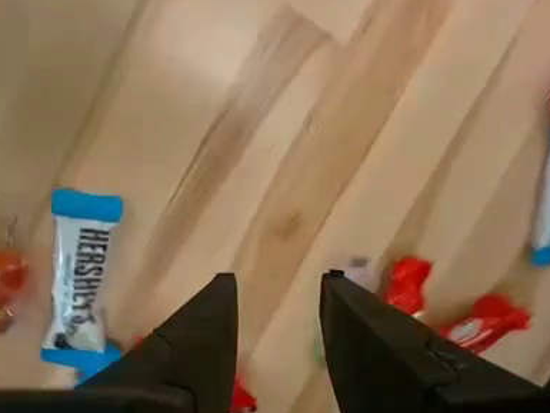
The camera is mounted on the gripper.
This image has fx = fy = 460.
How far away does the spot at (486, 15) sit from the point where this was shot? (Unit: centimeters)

26.3

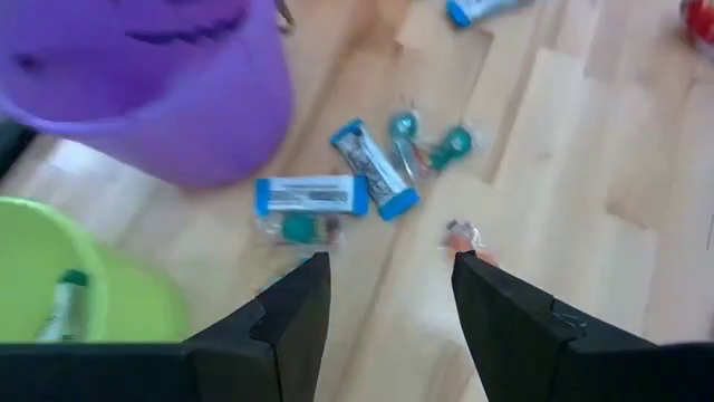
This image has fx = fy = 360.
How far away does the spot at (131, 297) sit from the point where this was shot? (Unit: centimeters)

21.0

